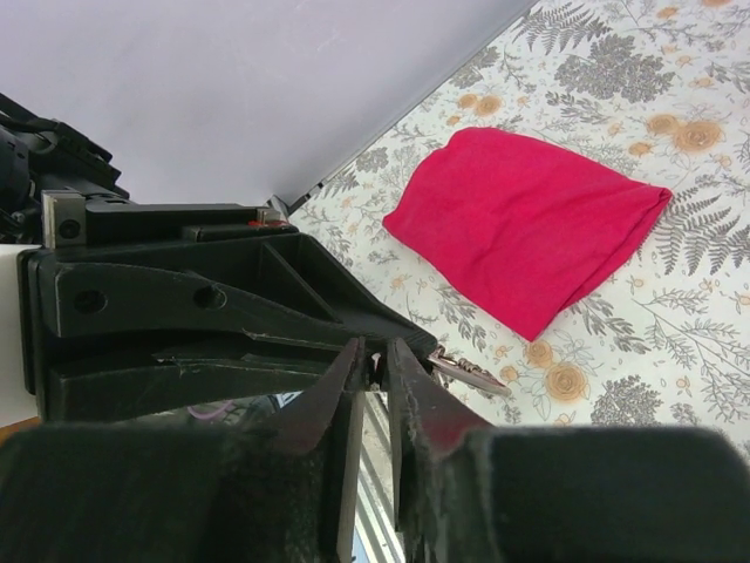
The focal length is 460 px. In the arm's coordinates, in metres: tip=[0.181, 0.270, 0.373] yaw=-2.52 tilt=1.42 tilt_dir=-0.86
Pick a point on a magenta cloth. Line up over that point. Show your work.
Magenta cloth: pixel (524, 222)
Spot straight below the gripper: (387, 351)
Error right in the image ~ 0.002 m
Error up in the image ~ 0.283 m
Image right, in the arm's axes = (cos(yaw), sin(yaw)) = (cos(-2.52), sin(-2.52)) = (-0.813, -0.582)
Image up, in the arm's axes = (-sin(yaw), cos(yaw)) = (0.582, -0.813)
Move = error right * image right + error up * image up = 0.002 * (-0.813, -0.582) + 0.283 * (0.582, -0.813) = (0.163, -0.231) m
New position = tip + move = (0.181, 0.270) + (0.163, -0.231) = (0.344, 0.039) m
Length of the move = sqrt(0.163**2 + (-0.231)**2) = 0.283 m
Already lined up (within 0.02 m)? 0.283 >= 0.02, so no
